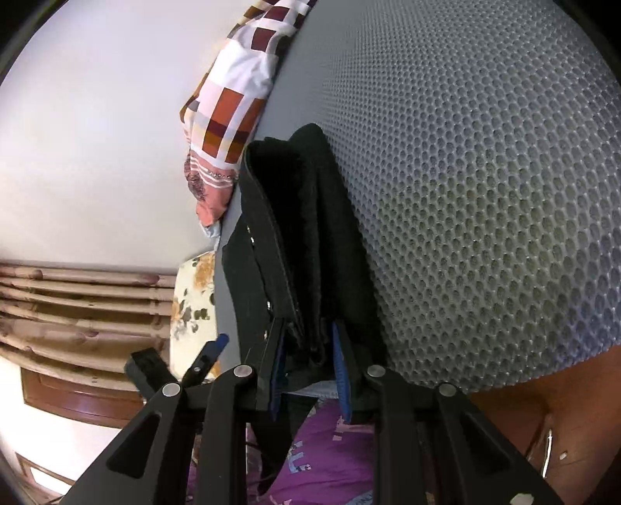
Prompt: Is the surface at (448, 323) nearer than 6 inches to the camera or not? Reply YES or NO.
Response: YES

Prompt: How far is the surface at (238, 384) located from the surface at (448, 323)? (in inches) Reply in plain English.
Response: Around 3.5 inches, point to point.

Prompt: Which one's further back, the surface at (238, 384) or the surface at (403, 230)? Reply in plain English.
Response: The surface at (403, 230), it's more distant.

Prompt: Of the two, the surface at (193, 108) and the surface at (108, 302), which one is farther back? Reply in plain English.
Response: The surface at (108, 302) is deeper.

